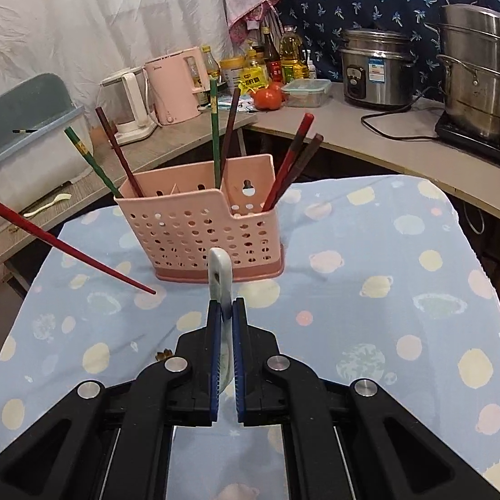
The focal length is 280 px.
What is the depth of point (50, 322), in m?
0.379
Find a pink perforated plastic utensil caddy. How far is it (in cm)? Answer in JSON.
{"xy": [188, 216], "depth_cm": 31.1}
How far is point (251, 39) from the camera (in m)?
1.044
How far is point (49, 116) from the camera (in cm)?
65.9
